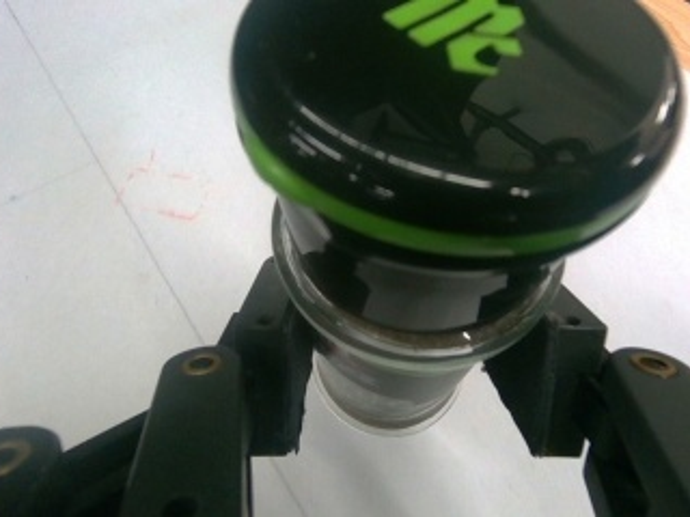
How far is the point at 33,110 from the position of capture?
0.859 ft

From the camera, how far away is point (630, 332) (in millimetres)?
185

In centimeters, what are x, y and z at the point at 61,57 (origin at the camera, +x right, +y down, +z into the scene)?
(-17.1, -12.2, 28.5)

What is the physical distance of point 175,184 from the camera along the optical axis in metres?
0.23

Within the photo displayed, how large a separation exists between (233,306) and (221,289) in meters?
0.01

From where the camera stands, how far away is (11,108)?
0.862 feet

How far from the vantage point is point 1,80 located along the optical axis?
0.903 feet

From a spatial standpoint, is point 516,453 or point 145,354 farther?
point 145,354

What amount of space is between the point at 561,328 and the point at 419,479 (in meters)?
0.11

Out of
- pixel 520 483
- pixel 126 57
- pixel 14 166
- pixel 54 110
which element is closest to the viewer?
pixel 520 483

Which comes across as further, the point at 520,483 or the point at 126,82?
the point at 126,82

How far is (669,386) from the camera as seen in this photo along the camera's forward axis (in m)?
0.06

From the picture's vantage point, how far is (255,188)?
229mm

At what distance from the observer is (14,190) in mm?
233

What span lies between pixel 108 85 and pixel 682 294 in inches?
12.22

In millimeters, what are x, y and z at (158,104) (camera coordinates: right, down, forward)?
(-103, -86, 262)

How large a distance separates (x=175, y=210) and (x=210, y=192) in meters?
0.02
